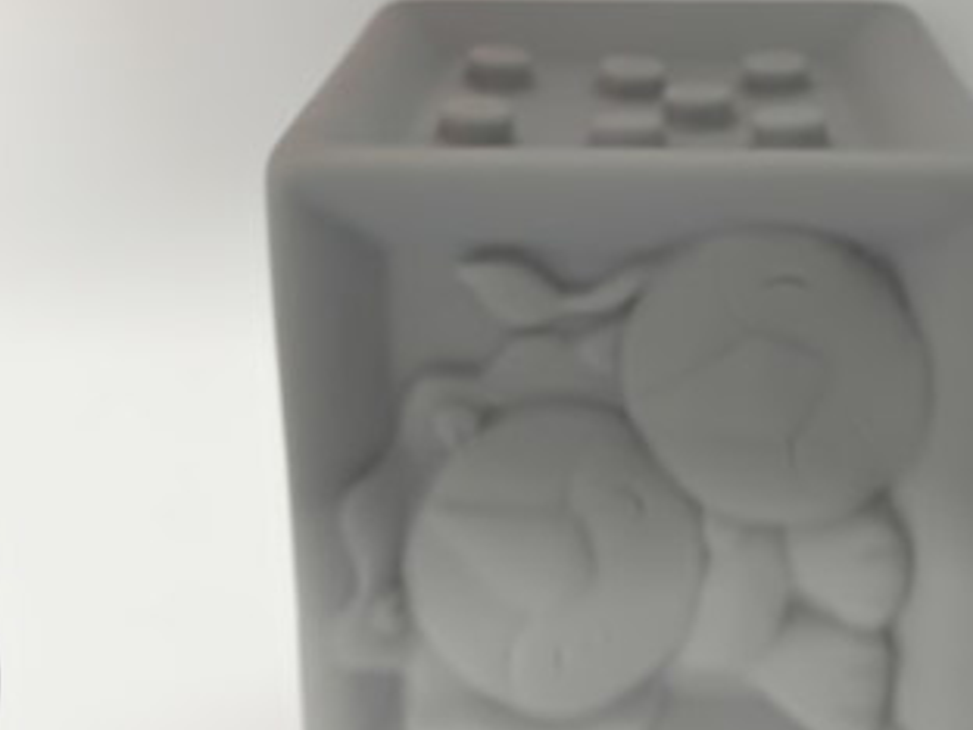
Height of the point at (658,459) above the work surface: 0.050 meters.
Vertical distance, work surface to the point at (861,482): 0.051 meters.
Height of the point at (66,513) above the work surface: 0.000 meters.
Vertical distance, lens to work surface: 0.159 meters.
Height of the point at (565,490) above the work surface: 0.050 meters.
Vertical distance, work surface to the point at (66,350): 0.000 meters.
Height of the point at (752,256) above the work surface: 0.050 meters.
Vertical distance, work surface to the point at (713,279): 0.050 meters.
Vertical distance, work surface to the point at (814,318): 0.050 meters.
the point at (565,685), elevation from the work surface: 0.052 meters.
